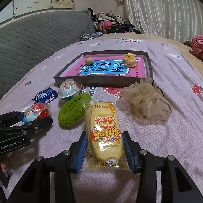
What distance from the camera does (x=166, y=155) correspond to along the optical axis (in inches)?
3.86

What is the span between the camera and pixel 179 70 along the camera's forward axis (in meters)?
0.258

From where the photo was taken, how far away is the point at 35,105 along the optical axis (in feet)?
0.496

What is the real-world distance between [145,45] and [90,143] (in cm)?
65.0

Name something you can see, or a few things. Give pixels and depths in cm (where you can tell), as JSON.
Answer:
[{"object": "beige mesh scrunchie", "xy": [147, 100]}, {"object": "yellow rice-cracker packet", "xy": [103, 132], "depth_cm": 10.2}, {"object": "grey quilted headboard", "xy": [20, 46]}]

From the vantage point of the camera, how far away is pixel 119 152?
90 mm

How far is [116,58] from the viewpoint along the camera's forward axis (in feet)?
1.234

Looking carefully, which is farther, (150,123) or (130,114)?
(130,114)

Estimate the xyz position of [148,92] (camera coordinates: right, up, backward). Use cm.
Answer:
(7.6, 1.7, -14.4)

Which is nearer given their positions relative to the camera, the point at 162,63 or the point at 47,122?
the point at 47,122

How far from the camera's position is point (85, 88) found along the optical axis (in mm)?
265

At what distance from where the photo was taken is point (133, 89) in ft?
0.522

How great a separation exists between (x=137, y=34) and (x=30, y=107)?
1534 millimetres

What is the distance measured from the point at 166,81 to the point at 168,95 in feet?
0.224

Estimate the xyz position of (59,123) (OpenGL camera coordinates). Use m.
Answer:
(-0.084, -0.043, -0.176)

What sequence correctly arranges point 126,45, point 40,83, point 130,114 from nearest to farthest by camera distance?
1. point 130,114
2. point 40,83
3. point 126,45

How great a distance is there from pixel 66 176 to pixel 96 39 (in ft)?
3.256

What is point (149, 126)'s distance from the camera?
13.8 centimetres
